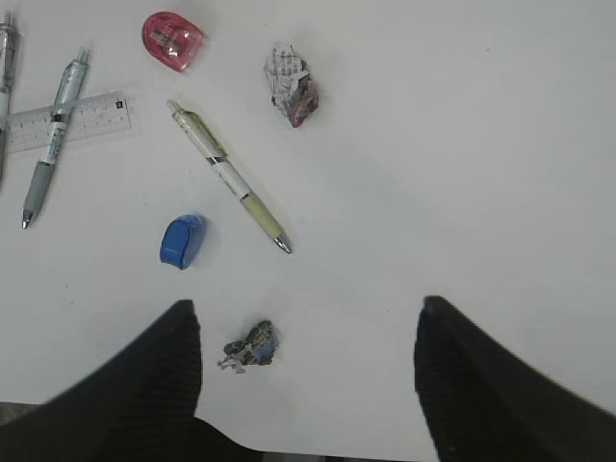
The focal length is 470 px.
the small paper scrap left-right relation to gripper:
Left.
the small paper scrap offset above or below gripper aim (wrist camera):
16 centimeters down.
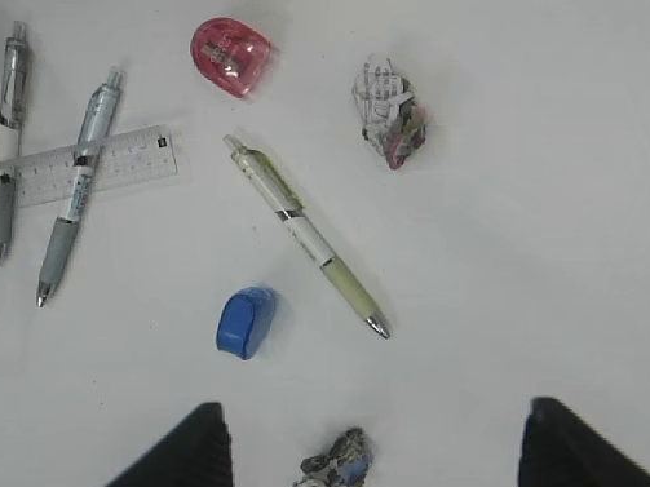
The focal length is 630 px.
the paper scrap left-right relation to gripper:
Left.
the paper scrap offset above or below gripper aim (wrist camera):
16 centimeters down.
